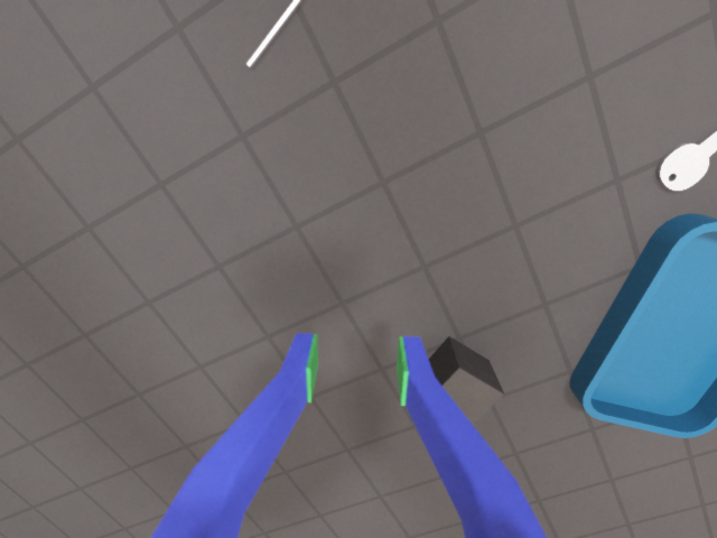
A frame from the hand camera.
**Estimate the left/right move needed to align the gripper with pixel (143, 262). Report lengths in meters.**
0.126 m left

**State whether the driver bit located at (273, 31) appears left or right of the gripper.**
Left

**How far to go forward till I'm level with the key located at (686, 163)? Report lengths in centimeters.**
5.5 cm

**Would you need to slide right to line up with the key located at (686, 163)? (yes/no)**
Yes

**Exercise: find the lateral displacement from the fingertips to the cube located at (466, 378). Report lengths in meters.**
0.058 m right

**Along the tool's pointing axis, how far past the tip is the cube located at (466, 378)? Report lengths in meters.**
0.026 m

